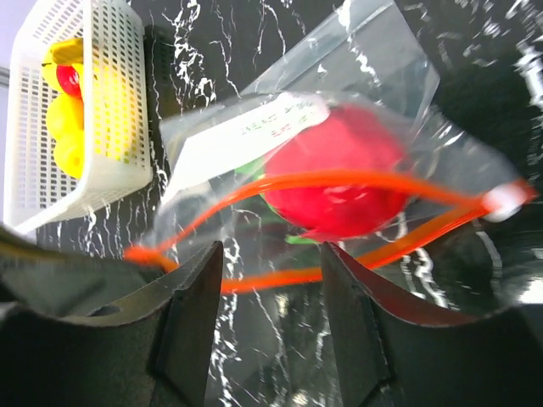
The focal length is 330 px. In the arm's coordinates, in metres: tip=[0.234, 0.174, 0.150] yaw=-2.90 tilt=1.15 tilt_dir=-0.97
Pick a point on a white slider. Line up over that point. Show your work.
White slider: pixel (506, 199)
Going straight down, the gripper lands at: (385, 253)
Offset right in the image ≈ 0.081 m
Offset up in the image ≈ 0.033 m
Image right, in the arm's axes = (cos(yaw), sin(yaw)) = (cos(-2.90), sin(-2.90)) = (-0.971, -0.239)
Image up, in the arm's axes = (-sin(yaw), cos(yaw)) = (0.239, -0.971)
Move = offset right × image right + offset up × image up = 0.081 × (-0.971, -0.239) + 0.033 × (0.239, -0.971) = (-0.071, -0.051) m
New position = tip + move = (0.234, 0.174) + (-0.071, -0.051) = (0.163, 0.123) m
Length of the move = √((-0.071)² + (-0.051)²) = 0.087 m
Lined up already (within 0.02 m)? 0.087 ≥ 0.02, so no
